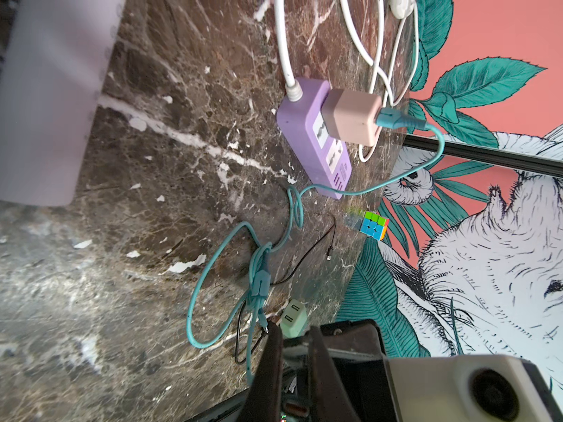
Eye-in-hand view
Question: Which direction, left or right, aligns the end effector with the pink adapter?
Answer: right

Question: How far forward is the pink adapter, measured from the fingertips along where the gripper points (inches)? A rough figure will do. Leave out the unit.
Answer: 6

